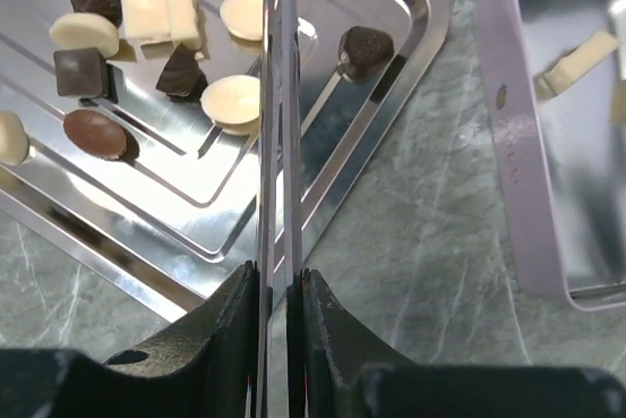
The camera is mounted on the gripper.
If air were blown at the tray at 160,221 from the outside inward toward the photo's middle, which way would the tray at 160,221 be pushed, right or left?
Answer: Right.
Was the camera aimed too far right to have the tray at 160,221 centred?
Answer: Yes.
